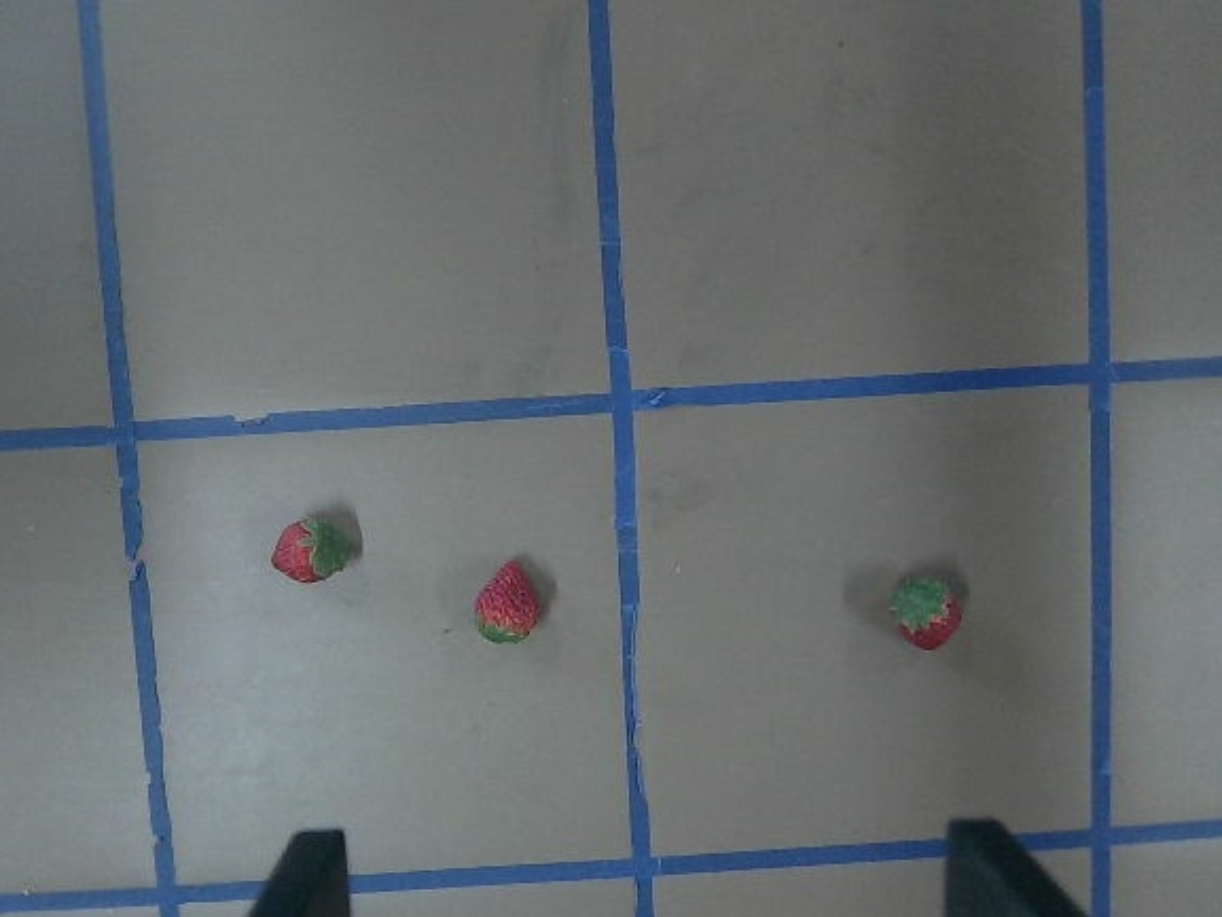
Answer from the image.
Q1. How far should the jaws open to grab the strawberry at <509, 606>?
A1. about 30 mm

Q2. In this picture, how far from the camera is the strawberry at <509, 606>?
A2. about 467 mm

